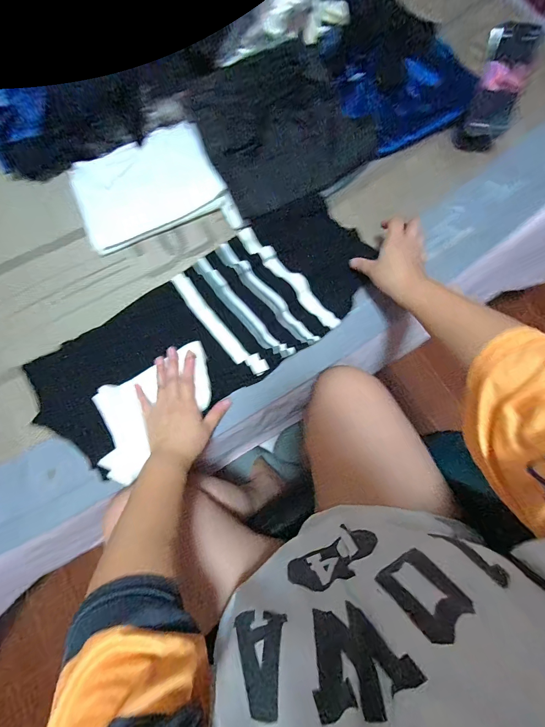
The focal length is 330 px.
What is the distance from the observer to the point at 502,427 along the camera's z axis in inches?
13.26

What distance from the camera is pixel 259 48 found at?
573 millimetres

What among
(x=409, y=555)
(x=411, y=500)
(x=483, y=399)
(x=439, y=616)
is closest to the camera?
(x=439, y=616)

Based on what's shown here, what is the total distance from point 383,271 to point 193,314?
12.14 inches

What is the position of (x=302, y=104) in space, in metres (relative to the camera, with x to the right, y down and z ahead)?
(0.058, -0.500, 0.632)

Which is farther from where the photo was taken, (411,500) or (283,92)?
(283,92)

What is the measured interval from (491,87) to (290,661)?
2.770ft

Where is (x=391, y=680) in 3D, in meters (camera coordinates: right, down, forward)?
(0.080, 0.213, 0.220)

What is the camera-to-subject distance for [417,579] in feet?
0.877

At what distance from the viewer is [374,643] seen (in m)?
0.248

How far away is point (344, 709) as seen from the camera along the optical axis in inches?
8.27

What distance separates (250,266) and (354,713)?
53.3 cm

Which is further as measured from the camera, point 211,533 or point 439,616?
point 211,533

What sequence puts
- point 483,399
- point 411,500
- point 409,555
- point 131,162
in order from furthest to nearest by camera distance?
1. point 131,162
2. point 411,500
3. point 483,399
4. point 409,555

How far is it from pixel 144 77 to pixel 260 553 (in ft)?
2.769

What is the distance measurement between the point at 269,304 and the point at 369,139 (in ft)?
1.307

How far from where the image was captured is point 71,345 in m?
0.532

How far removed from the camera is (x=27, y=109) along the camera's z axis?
0.579 meters

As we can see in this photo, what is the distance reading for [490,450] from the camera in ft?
1.150

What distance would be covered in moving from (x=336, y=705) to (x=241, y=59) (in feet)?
2.809

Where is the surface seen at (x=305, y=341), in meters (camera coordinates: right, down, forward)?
(0.053, -0.035, 0.521)

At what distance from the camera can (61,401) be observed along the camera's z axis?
1.647 ft

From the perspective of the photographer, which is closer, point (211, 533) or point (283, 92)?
point (211, 533)
